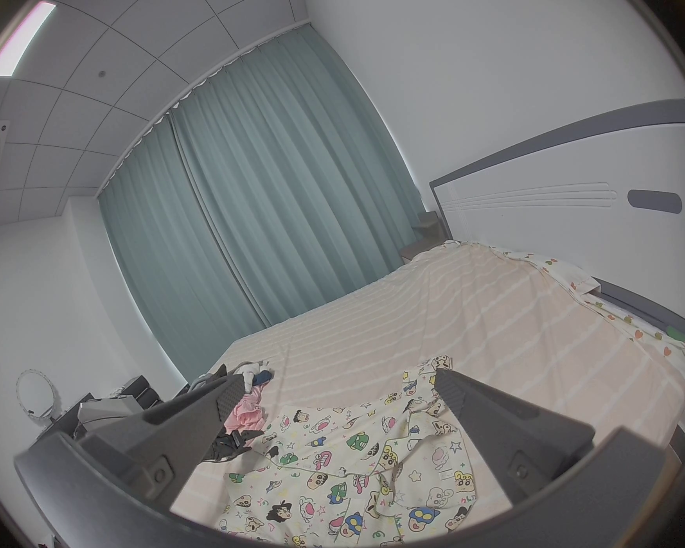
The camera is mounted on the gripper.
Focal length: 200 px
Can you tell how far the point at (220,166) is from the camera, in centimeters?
The range from the camera to the point at (220,166) is 147.6 centimeters.
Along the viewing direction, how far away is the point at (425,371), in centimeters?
Relative to the camera, the point at (425,371) sits at a depth of 46.6 centimeters.
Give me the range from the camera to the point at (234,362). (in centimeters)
The z-distance from the camera to the point at (234,362) is 115.4 centimeters.
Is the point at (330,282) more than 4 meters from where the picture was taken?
No
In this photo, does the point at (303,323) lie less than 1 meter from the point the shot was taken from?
No
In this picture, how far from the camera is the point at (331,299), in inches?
The distance between the lens and the point at (331,299) is 68.8 inches.
